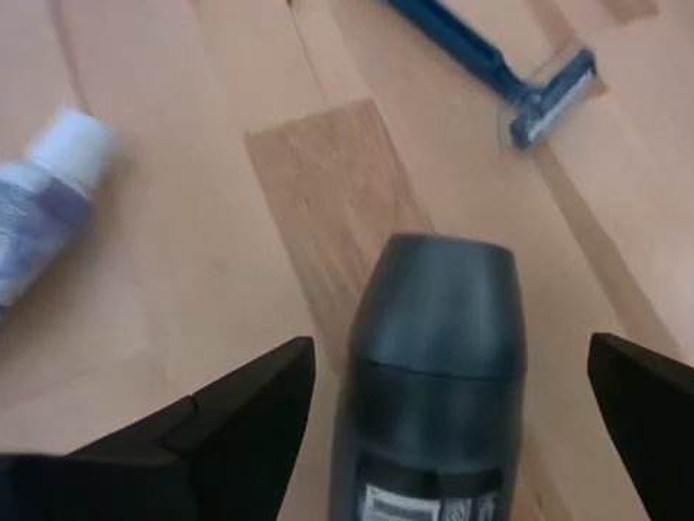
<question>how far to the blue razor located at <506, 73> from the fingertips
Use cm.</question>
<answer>11.3</answer>
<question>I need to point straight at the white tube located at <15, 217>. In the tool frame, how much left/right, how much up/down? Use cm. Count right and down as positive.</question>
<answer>-11.1, -2.7</answer>
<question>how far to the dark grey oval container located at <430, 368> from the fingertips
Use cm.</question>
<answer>1.3</answer>
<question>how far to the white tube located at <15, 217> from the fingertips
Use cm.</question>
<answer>11.5</answer>
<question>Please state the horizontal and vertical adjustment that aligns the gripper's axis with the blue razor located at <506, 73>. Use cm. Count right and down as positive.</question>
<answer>2.3, -6.3</answer>
